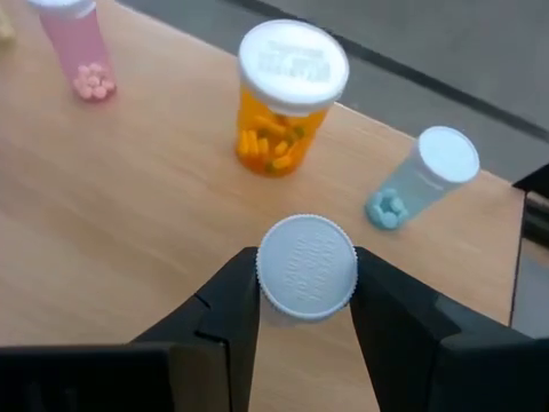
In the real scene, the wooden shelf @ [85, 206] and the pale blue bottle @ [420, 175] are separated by 15.3 cm, point to point.
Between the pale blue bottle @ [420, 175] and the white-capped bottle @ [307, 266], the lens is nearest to the white-capped bottle.
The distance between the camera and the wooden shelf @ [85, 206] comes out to 17.7 cm.
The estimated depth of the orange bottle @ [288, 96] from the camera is 13.9 cm.
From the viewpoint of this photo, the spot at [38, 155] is 18.4 cm away.
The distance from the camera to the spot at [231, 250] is 18.0 cm.
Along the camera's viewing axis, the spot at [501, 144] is 133.1 cm out.
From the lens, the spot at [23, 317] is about 15.4 cm away.
